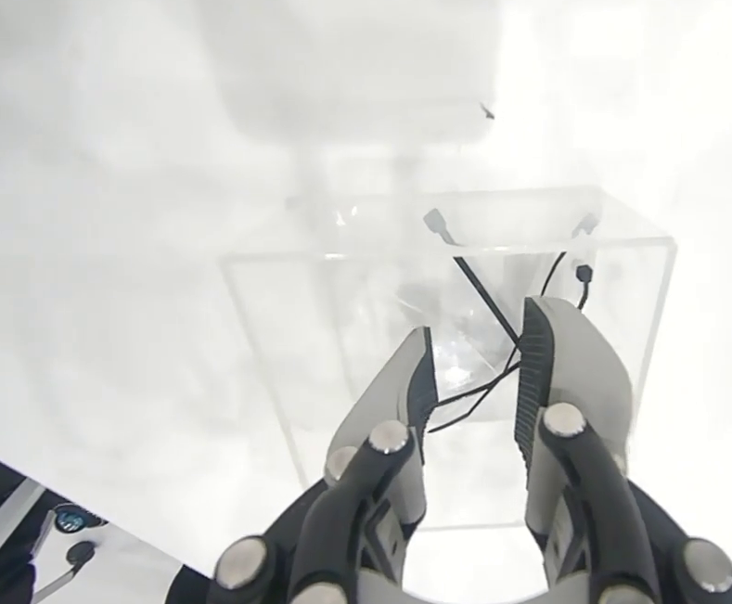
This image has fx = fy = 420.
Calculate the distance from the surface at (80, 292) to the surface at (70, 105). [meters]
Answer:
0.058 m
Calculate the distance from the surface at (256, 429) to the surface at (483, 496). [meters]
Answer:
0.102 m
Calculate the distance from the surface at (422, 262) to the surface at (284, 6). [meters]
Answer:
0.070 m
